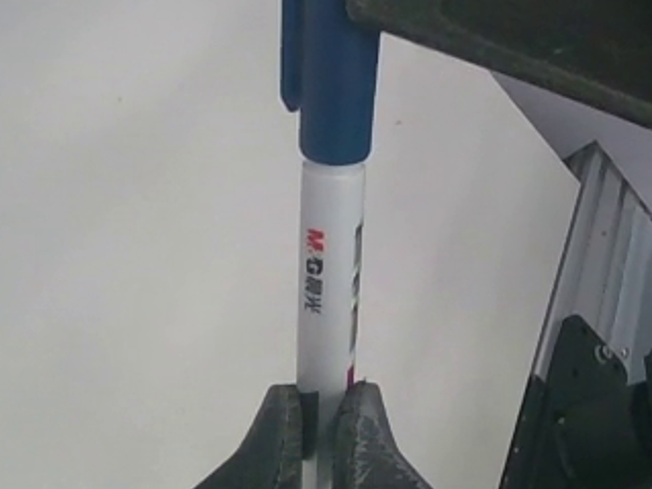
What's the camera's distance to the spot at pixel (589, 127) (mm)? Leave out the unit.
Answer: 690
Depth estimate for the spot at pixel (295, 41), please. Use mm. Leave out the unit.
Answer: 117
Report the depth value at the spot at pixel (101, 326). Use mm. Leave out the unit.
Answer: 336
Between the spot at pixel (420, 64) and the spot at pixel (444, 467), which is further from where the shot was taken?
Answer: spot at pixel (420, 64)
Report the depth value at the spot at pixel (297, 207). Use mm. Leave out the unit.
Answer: 437
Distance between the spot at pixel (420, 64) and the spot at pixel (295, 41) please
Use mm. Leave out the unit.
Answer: 468
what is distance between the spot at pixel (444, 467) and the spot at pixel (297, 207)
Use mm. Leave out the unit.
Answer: 165
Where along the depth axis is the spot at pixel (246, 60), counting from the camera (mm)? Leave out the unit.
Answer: 454
